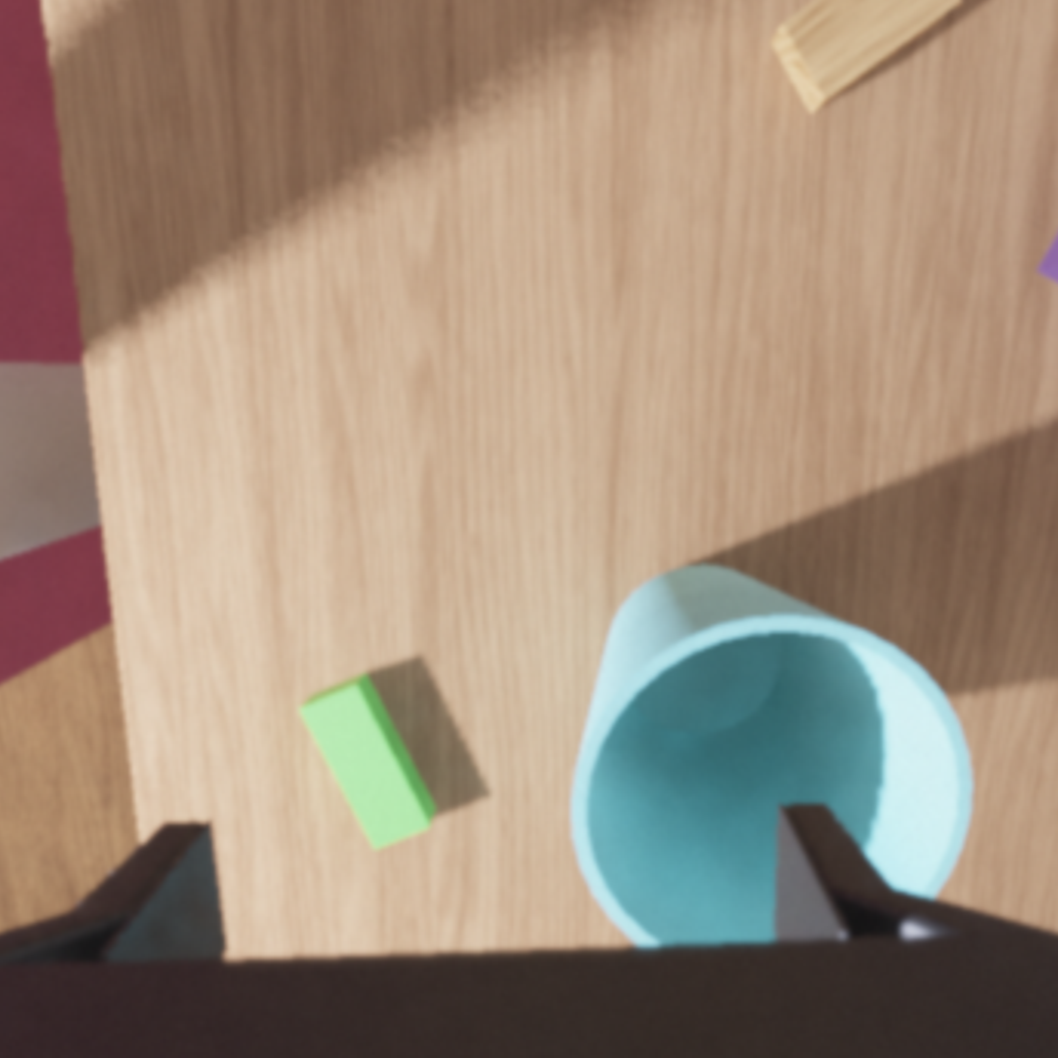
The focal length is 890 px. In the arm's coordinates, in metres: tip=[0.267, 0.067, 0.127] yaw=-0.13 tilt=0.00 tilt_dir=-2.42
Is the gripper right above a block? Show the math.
Block: at (367, 761)
Where the gripper would land: (538, 576)
Error right in the picture: about -0.059 m
Error up in the picture: about -0.058 m
Picture right, in the arm's axes = (cos(yaw), sin(yaw)) = (cos(-0.13), sin(-0.13)) = (0.992, -0.130)
Picture up, in the arm's axes = (-sin(yaw), cos(yaw)) = (0.130, 0.992)
Move = error right * picture right + error up * picture up = -0.059 * (0.992, -0.130) + (-0.058) * (0.130, 0.992) = (-0.066, -0.050) m
Target = tip + move = (0.267, 0.067) + (-0.066, -0.050) = (0.201, 0.017) m
Distance to move = sqrt((-0.066)^2 + (-0.050)^2) = 0.083 m
Lined up (within 0.02 m)? 0.083 >= 0.02, so no
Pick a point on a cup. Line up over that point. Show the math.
Cup: at (751, 751)
Where the gripper would land: (538, 576)
Error right in the picture: about 0.068 m
Error up in the picture: about -0.055 m
Picture right, in the arm's axes = (cos(yaw), sin(yaw)) = (cos(-0.13), sin(-0.13)) = (0.992, -0.130)
Picture up, in the arm's axes = (-sin(yaw), cos(yaw)) = (0.130, 0.992)
Move = error right * picture right + error up * picture up = 0.068 * (0.992, -0.130) + (-0.055) * (0.130, 0.992) = (0.060, -0.063) m
Target = tip + move = (0.267, 0.067) + (0.060, -0.063) = (0.327, 0.004) m
Distance to move = sqrt(0.060^2 + (-0.063)^2) = 0.087 m
Lined up already (within 0.02 m)? 0.087 >= 0.02, so no
